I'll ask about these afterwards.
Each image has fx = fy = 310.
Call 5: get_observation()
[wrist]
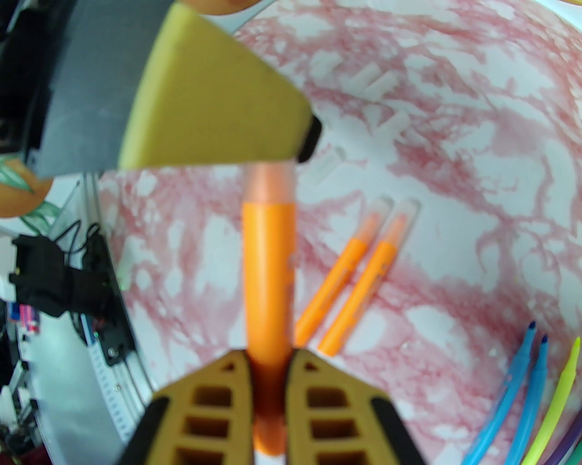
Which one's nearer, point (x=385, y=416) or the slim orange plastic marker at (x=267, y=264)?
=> Point (x=385, y=416).
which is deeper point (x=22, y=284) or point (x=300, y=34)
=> Point (x=300, y=34).
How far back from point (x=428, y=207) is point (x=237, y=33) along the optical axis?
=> 8.6 inches.
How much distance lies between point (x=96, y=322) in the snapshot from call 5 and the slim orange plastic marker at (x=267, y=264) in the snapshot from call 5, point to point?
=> 14.9 inches.
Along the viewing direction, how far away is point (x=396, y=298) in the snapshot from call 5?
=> 8.0 inches.
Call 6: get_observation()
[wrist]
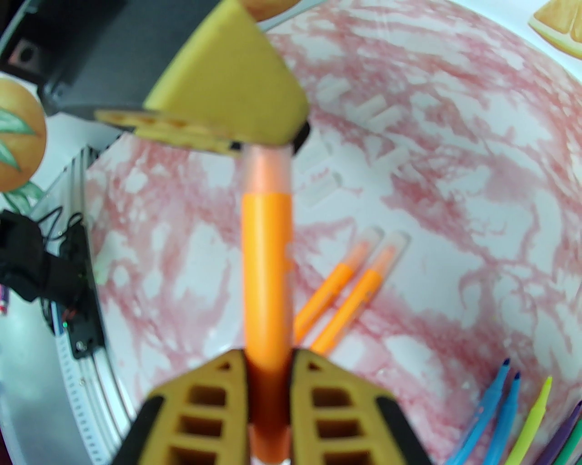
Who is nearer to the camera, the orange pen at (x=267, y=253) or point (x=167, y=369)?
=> The orange pen at (x=267, y=253).
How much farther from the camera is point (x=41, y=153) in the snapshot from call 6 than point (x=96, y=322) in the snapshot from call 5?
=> 4.7 inches.
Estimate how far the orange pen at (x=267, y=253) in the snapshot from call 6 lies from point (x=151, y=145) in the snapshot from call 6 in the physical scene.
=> 15.3 inches.
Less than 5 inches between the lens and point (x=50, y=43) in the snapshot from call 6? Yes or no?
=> Yes.
